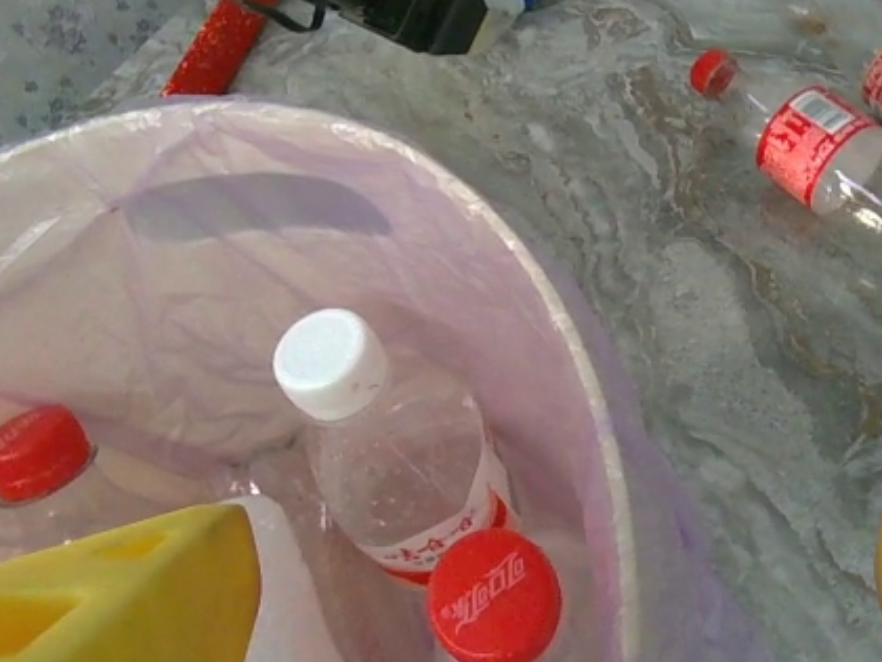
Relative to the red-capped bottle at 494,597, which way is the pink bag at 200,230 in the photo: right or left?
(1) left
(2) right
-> 1
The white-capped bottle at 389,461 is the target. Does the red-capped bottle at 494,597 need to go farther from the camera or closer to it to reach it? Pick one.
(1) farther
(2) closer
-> 1
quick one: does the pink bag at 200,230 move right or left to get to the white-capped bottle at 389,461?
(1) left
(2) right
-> 2
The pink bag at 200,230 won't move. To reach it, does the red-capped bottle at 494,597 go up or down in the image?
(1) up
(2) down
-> 1
